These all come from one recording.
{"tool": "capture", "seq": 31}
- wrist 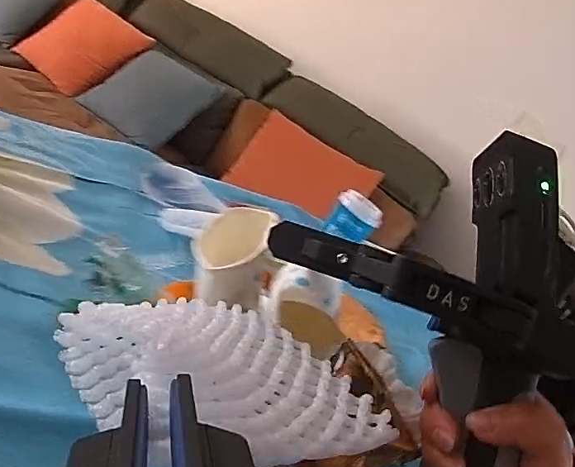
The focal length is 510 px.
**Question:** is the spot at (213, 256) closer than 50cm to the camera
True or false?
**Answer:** true

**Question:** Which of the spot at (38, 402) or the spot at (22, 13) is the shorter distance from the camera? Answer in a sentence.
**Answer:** That's the spot at (38, 402).

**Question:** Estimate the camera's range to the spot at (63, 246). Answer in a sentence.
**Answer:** The depth is 27.8cm.

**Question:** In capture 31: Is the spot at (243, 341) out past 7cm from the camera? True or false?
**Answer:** true

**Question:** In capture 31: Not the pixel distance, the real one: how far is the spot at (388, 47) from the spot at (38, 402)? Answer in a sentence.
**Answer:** It comes to 190.5cm.

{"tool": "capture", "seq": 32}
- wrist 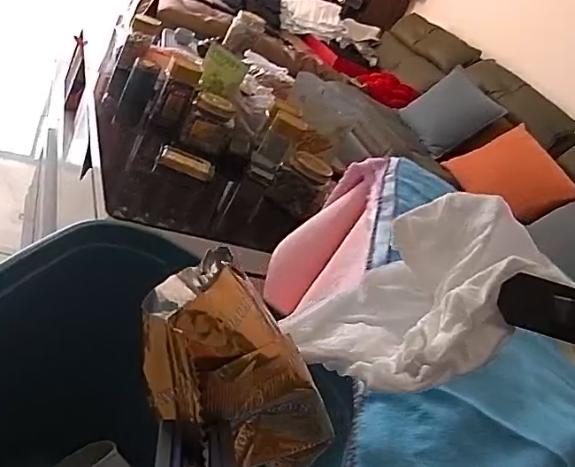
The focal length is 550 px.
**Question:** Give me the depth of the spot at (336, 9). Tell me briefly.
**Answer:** Roughly 302.5cm.

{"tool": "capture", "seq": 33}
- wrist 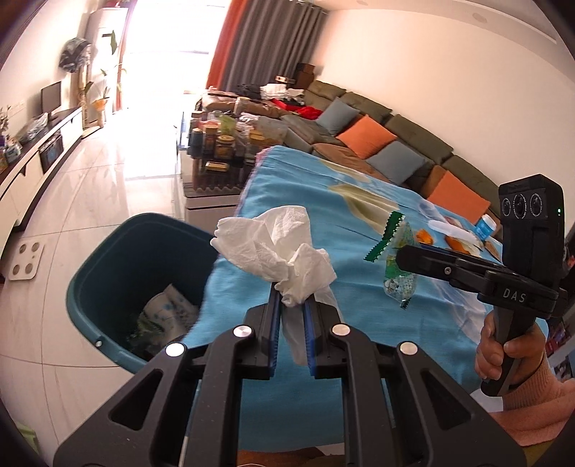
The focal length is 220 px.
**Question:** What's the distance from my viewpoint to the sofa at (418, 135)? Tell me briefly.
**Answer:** Estimated at 154.1cm.

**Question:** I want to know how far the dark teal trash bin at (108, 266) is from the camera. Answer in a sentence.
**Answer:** It's about 19.4cm away.

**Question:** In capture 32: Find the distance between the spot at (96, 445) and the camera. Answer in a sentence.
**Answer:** I'd say 30.7cm.

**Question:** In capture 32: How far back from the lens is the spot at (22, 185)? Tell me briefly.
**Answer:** 137.1cm or so.

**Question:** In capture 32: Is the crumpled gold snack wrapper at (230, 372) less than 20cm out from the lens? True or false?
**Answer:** true

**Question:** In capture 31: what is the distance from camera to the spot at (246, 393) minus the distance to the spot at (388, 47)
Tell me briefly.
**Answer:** Estimated -169.4cm.

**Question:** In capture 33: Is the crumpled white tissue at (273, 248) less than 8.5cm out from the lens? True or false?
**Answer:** false

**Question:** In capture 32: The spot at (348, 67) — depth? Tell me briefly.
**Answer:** 262.8cm or so.

